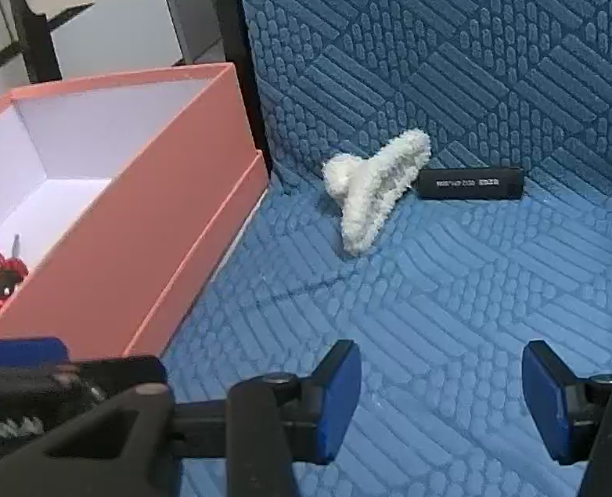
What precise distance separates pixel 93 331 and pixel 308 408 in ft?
0.873

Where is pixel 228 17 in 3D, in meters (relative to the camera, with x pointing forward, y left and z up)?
(0.447, 0.070, 0.188)

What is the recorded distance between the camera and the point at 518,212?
418 mm

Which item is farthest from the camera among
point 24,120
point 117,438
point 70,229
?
point 24,120

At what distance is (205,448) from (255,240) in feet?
1.271

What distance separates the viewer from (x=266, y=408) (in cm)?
8.8

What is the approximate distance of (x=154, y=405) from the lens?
90 mm

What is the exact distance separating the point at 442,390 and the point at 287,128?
251 mm

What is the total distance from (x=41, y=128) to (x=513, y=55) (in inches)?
19.77

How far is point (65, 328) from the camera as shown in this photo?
0.309m

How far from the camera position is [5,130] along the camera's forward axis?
22.90 inches

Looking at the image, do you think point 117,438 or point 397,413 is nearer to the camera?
point 117,438

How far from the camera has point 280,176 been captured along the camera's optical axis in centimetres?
50.7

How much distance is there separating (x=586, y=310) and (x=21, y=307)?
34.5 cm

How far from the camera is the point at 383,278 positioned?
415mm

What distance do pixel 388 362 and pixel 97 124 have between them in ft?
1.260

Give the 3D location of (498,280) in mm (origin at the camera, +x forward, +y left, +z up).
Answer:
(389, -135, -23)

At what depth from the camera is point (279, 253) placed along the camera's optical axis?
0.458m

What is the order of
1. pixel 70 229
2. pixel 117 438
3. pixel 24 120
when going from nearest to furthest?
pixel 117 438 < pixel 70 229 < pixel 24 120

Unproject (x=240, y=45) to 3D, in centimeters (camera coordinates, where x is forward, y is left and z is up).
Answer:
(45.7, 6.0, 16.6)

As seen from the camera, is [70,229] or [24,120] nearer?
[70,229]

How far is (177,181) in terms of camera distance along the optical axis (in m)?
0.407

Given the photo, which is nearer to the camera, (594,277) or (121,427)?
(121,427)
